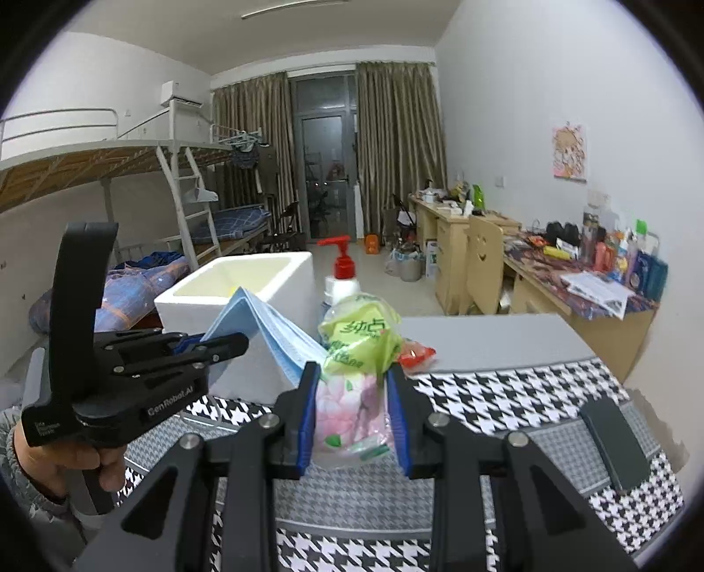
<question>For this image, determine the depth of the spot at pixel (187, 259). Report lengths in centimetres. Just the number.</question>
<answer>177</answer>
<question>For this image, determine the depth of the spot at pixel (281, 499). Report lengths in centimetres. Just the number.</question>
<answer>21</answer>
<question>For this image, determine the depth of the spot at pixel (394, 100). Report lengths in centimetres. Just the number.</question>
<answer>291</answer>
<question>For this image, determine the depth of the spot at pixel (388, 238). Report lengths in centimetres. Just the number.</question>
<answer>344</answer>
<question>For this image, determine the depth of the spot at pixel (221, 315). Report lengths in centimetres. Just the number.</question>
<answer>19</answer>
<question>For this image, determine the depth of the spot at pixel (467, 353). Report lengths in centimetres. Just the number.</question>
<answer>42</answer>
